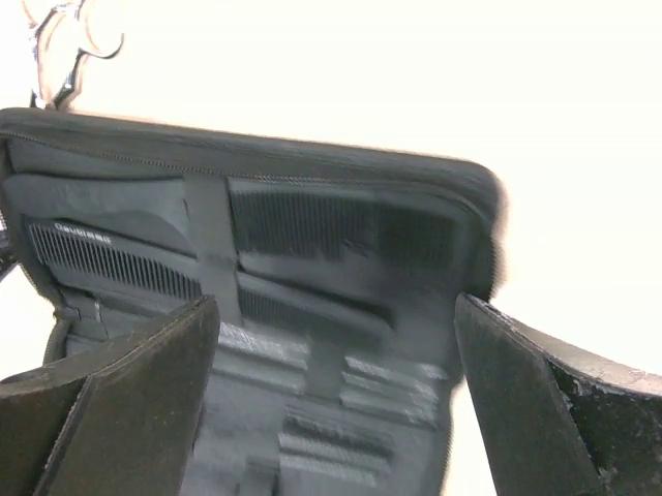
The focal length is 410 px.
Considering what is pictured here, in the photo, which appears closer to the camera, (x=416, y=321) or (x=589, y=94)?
(x=589, y=94)

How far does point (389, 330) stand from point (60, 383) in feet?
0.409

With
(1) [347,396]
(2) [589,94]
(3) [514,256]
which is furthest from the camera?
(1) [347,396]

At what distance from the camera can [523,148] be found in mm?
144

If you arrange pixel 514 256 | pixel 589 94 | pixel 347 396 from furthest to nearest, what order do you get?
pixel 347 396 > pixel 514 256 > pixel 589 94

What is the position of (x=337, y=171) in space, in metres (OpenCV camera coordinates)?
(-0.001, -0.030, 0.146)

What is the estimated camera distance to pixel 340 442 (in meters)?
0.202

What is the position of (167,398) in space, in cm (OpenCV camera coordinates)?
(-4.5, 3.8, 10.5)

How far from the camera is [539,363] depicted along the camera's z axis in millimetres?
86

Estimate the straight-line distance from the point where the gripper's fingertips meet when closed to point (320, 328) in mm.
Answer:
36

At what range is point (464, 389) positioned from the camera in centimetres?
18.6

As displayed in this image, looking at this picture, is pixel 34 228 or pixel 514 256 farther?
pixel 34 228

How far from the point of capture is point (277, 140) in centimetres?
15.3

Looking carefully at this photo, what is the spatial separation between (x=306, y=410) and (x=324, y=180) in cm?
11.9

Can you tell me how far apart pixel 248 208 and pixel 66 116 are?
0.293 feet

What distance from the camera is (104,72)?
173 millimetres

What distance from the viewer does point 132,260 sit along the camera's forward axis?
192 mm

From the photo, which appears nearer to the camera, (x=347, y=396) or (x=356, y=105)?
(x=356, y=105)

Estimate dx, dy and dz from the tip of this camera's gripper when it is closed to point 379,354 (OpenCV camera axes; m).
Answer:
(0.019, 0.027, 0.031)

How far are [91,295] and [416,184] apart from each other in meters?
0.177

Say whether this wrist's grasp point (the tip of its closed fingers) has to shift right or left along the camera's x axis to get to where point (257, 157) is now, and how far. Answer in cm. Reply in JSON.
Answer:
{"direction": "left", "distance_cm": 2.9}

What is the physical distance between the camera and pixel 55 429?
6.4 centimetres

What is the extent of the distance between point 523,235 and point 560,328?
0.043m

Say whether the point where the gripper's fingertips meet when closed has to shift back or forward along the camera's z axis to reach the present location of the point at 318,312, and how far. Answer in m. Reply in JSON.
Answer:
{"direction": "forward", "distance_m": 0.027}

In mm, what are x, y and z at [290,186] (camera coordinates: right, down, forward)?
(-18, -25, 151)

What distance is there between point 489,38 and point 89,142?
159 mm

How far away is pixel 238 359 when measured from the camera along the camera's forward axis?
203mm
